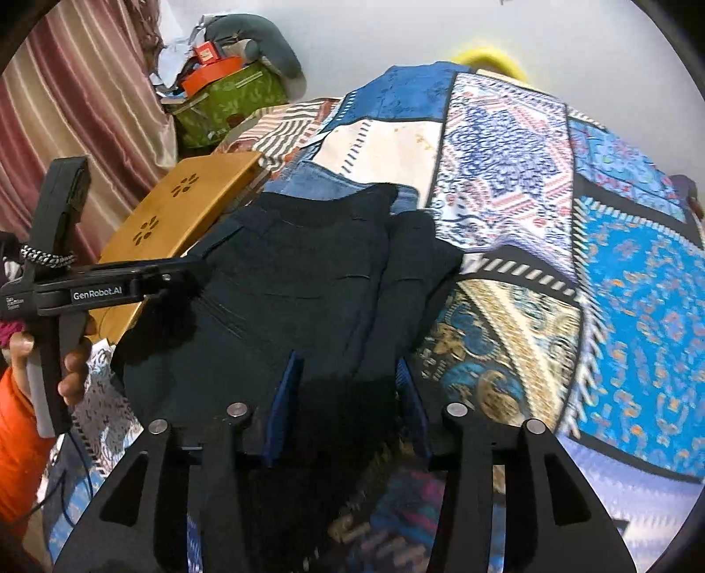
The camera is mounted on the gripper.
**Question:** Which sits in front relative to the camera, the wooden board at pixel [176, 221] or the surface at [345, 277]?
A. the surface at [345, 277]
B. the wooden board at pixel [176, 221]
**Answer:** A

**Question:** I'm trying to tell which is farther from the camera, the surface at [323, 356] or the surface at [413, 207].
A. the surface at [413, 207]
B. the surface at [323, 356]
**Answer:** A

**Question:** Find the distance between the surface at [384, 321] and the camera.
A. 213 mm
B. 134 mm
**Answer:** B

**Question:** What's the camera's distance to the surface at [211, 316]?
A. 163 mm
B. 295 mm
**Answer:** A

